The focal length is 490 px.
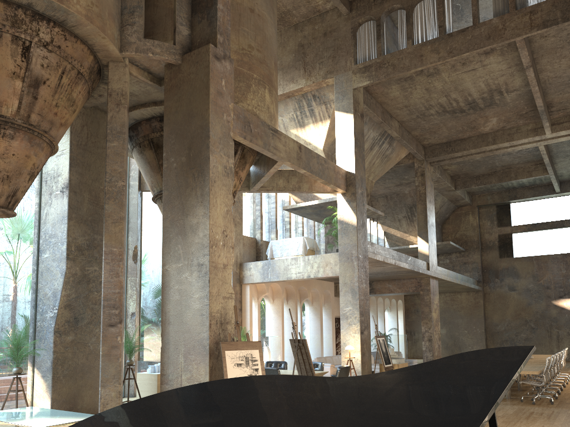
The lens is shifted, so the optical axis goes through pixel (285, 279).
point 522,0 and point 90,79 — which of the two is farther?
point 522,0

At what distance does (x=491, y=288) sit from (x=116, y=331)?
2438 centimetres

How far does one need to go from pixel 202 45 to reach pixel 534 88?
35.7 feet

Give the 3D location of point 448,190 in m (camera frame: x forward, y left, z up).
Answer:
(25.15, -8.40, 4.59)

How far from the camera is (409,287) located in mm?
20465

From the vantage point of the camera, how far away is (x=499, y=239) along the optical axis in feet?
90.6

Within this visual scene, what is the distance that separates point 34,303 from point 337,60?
2838 centimetres

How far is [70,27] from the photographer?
7461 mm

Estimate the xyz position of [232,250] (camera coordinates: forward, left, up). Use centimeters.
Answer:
(825, 89, 49)

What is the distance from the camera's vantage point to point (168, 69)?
28.4ft

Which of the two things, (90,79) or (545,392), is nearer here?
(90,79)

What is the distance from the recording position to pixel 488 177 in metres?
24.3

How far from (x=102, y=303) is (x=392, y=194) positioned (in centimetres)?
2034

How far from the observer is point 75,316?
32.4 ft

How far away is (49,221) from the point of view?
9.97 m

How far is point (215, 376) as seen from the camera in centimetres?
767

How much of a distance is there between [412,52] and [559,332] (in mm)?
18604

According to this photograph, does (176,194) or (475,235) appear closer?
(176,194)

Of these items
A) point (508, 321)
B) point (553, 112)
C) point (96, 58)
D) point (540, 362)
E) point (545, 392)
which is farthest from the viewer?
point (508, 321)

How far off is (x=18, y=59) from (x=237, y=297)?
10.4 meters

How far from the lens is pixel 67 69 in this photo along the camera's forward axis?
7757 mm

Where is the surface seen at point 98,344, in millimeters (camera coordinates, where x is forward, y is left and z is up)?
(10383, 3952, -1378)

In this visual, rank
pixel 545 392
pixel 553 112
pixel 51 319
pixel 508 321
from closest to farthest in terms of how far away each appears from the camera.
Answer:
pixel 51 319, pixel 545 392, pixel 553 112, pixel 508 321
